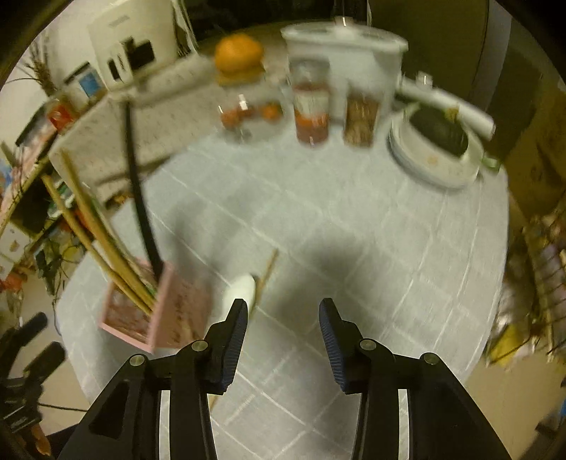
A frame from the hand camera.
I want to know how far the loose wooden chopstick at (265, 276) is from the camera.
=> About 25.3 centimeters.
does the camera sit more than 40 centimeters from the grey checked tablecloth at (353, 230)
Reply YES or NO.
=> NO.
Is the surface at (301, 102) more than 50 centimeters from where the picture was taken? Reply YES or NO.
=> NO.
What's the camera depth reading for the surface at (346, 109)?
=> About 27.9 centimeters.
Tell me the distance between the camera and the surface at (441, 114).
=> About 20.5 centimeters.
Does the camera see the surface at (420, 105) at a greater distance than the surface at (357, 414)? Reply YES or NO.
=> YES.
